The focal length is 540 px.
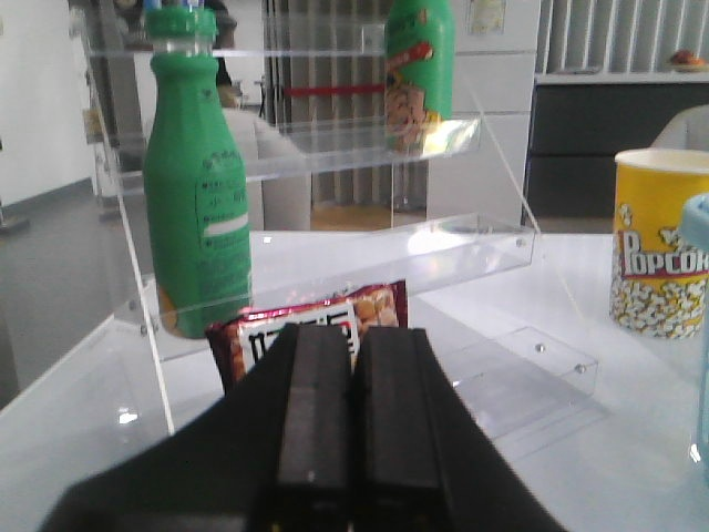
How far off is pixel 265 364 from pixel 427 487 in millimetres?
39

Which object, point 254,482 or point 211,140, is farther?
point 211,140

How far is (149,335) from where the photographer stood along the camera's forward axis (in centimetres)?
33.3

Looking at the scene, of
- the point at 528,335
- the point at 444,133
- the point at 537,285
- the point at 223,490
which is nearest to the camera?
the point at 223,490

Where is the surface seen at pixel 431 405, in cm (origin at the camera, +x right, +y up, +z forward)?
(1.2, -2.6, 8.6)

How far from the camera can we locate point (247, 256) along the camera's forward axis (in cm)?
38.0

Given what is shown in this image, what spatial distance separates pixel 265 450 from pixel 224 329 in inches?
10.50

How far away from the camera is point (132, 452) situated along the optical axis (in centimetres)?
41.2

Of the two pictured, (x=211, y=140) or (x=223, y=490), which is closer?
(x=223, y=490)

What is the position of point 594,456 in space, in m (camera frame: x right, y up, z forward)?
(0.175, -0.157, 0.402)

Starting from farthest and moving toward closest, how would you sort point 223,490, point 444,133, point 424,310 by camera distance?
point 424,310, point 444,133, point 223,490

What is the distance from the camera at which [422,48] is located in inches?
19.01

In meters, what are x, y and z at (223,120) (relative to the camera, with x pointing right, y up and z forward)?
(-0.086, 0.079, 0.353)

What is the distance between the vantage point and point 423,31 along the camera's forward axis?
48.0 centimetres

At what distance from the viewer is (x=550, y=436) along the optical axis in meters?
0.42

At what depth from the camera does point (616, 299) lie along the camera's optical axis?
0.59 m

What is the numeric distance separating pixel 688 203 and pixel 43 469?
48.0 cm

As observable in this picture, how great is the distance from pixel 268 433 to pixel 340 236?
0.87 m

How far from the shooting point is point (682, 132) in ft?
4.98

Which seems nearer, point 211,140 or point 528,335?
point 211,140

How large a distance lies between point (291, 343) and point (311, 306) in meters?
0.25

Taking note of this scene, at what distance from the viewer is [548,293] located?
0.69m

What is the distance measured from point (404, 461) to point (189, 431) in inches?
1.16
